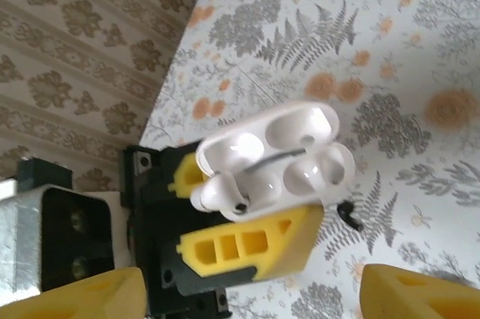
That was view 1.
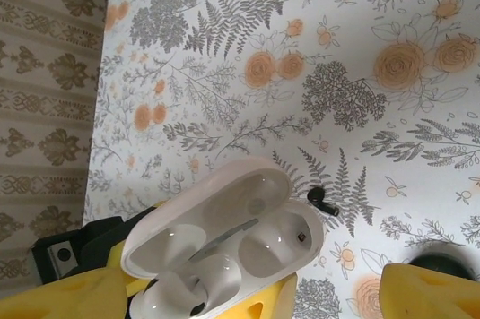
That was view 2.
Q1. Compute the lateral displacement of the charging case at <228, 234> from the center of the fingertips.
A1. Left 8 mm.

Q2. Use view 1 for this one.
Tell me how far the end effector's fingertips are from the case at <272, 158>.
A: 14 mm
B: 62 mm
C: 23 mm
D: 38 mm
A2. B

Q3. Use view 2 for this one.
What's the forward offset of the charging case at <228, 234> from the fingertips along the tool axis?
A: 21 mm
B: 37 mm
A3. A

